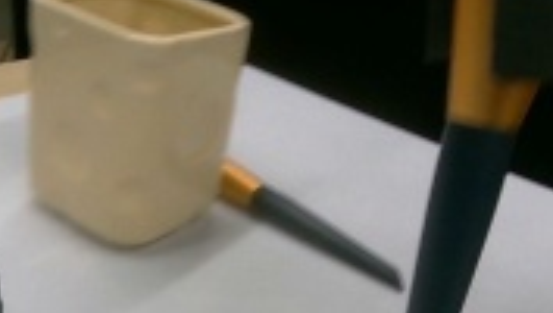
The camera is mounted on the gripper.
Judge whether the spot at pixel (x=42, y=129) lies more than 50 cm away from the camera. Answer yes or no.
no

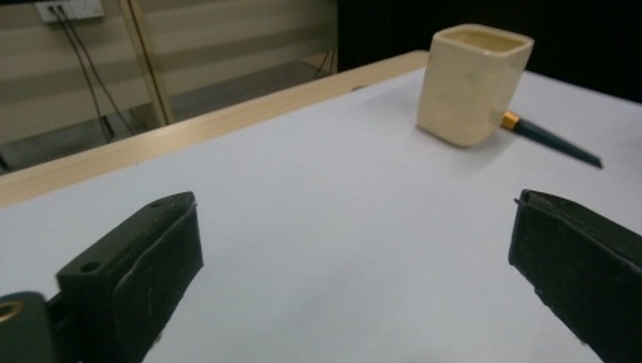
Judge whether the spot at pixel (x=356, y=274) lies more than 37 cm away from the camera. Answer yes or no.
no

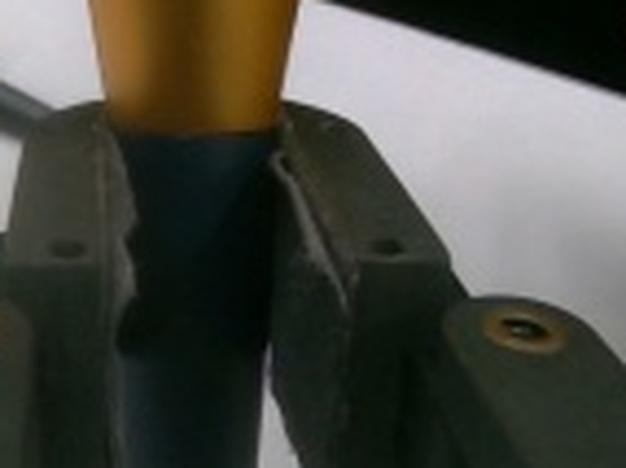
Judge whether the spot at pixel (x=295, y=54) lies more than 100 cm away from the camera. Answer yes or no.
no

